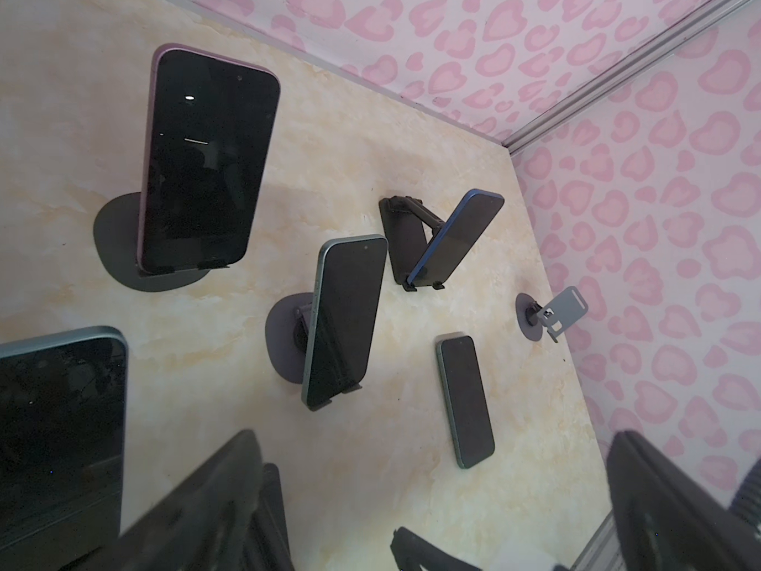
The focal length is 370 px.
Q1. Taking the top-left corner as the origin, which would have the maximum y pixel coordinate, the blue phone at (456, 242) or the flat phone at (467, 403)?
A1. The flat phone.

Q2. A time-of-flight sensor at the camera times light round trips. Which gives the longer round trip: the blue phone at (456, 242) or the pink phone at (204, 162)?
A2. The blue phone.

Q3. With two side-by-side cameras at this spot, which would have the smaller pixel offset between views: the pink phone at (204, 162) or the blue phone at (456, 242)?
A3. The blue phone.

Q4. If the image were flipped left-to-right, on which side of the pink phone at (204, 162) would the blue phone at (456, 242) be, left or right?
A4. Left.

Q5. To set a cup at the far right of the pair in the image, next to which object should it go, the pink phone at (204, 162) or the blue phone at (456, 242)?
A5. The blue phone.

Q6. With y measured upward from the image's bottom edge, is the y of the flat phone at (467, 403) less than the y of the blue phone at (456, 242)?
A6. Yes.

